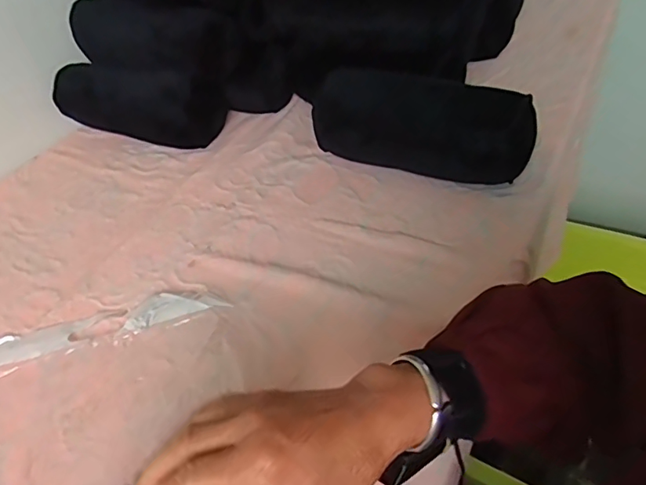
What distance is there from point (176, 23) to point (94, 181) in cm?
26.9

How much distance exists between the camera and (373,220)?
64.2 cm

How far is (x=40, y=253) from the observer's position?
67.9 centimetres

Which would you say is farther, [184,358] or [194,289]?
[194,289]

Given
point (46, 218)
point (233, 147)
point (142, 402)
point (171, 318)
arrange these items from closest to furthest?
point (142, 402), point (171, 318), point (46, 218), point (233, 147)

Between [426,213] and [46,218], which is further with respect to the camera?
[46,218]

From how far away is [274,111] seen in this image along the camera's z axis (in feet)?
2.88

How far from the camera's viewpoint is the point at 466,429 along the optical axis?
0.33 m

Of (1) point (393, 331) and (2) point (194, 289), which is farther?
(2) point (194, 289)

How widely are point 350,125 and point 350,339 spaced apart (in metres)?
0.31

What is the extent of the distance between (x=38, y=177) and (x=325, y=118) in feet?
1.57

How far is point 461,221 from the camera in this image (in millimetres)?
613

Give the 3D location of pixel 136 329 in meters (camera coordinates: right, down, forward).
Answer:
(-0.202, 0.094, 0.546)

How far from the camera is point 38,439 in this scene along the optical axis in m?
0.48

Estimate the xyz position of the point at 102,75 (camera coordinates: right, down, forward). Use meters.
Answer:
(-0.358, -0.270, 0.821)

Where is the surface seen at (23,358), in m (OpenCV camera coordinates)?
(-0.318, 0.123, 0.537)

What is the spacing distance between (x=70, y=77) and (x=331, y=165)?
0.47 m

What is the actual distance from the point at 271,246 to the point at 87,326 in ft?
0.75

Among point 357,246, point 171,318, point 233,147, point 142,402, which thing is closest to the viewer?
point 142,402

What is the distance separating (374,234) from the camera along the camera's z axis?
0.62m

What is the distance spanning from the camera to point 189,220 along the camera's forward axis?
69.0 centimetres

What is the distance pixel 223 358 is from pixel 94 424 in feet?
0.44

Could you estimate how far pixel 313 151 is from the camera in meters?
0.77
